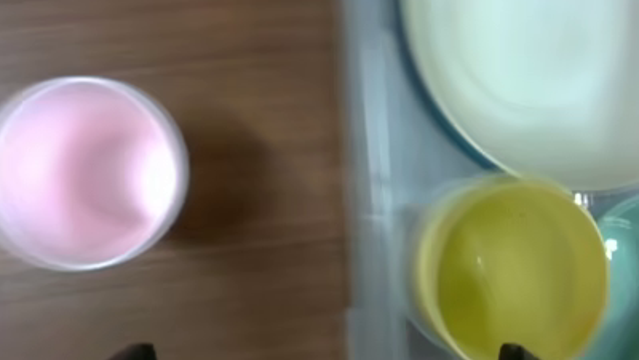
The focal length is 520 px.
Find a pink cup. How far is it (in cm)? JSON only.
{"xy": [79, 172], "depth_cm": 24.5}
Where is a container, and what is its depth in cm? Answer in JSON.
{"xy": [361, 216], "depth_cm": 31.2}
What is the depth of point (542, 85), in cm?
31.1
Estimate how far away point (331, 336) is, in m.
0.31
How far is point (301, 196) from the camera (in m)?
0.31
